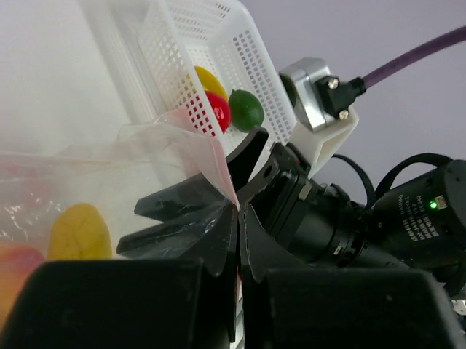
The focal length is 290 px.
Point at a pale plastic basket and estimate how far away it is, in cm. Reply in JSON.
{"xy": [214, 33], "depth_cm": 56.7}
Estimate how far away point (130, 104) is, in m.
0.40
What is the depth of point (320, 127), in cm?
17.4
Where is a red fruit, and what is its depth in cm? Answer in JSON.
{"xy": [220, 107], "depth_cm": 42.8}
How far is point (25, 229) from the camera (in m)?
0.27
